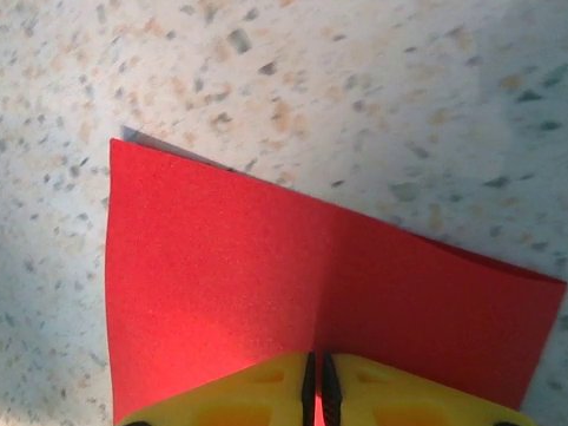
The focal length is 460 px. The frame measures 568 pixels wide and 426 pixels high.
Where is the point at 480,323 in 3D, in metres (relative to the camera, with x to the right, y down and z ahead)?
(0.032, 0.018, 0.074)

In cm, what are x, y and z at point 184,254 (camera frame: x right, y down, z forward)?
(-2.2, 0.9, 10.4)

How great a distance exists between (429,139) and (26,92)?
0.331 ft

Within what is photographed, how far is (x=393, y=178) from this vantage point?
0.076 meters

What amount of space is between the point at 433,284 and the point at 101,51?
0.084 meters

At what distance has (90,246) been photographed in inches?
4.80

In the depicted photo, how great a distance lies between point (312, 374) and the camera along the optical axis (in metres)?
0.083

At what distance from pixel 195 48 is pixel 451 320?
6.9cm

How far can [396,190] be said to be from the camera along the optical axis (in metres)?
0.077

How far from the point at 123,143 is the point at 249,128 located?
0.034 metres

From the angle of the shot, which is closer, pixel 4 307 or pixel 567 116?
pixel 567 116

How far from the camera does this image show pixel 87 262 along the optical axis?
12.4 cm

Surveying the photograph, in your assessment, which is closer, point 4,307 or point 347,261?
point 347,261

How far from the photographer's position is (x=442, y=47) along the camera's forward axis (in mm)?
67

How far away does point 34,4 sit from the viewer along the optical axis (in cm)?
10.8

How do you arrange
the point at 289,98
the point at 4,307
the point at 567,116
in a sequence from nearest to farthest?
the point at 567,116
the point at 289,98
the point at 4,307

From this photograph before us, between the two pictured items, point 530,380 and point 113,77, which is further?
point 113,77

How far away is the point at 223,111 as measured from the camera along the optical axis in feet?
0.295

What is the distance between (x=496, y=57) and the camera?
6.4cm

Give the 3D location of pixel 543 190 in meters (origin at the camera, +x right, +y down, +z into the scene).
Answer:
(0.038, -0.003, 0.065)

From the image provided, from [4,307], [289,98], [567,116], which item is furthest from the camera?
[4,307]

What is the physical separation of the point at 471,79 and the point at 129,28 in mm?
69
